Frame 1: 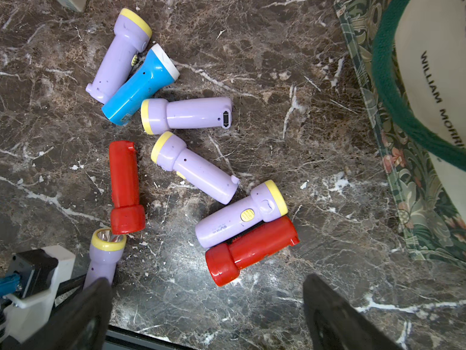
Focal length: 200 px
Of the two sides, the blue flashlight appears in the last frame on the left.
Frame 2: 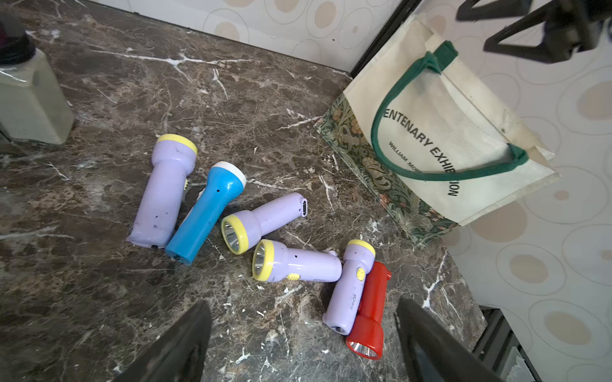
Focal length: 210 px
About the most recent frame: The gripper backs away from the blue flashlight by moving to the right.
